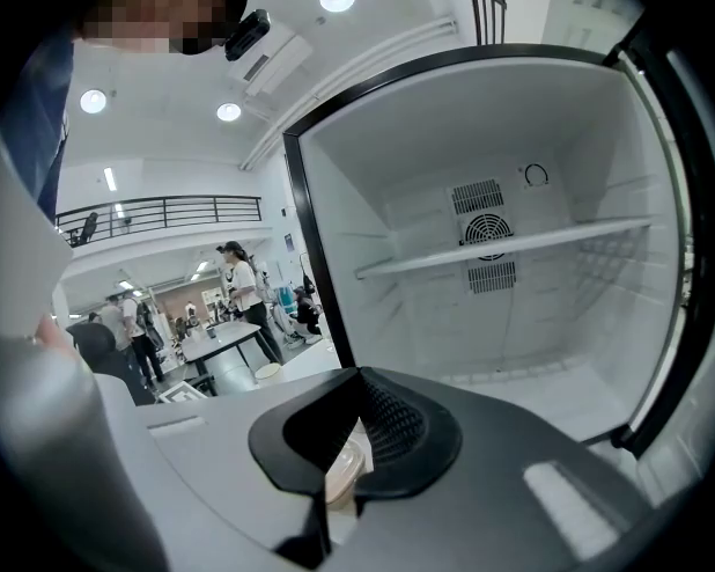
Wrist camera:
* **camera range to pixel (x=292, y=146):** 14.9 centimetres
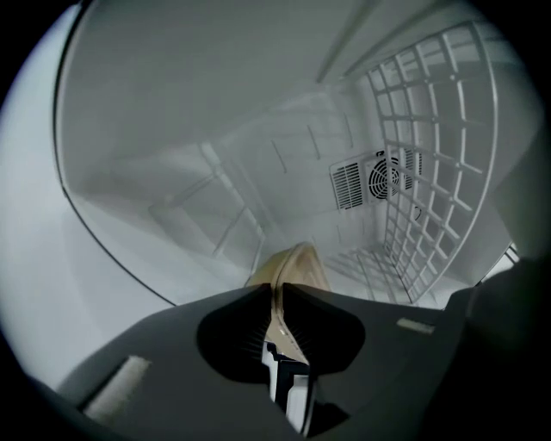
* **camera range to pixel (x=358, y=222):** 25.2 centimetres
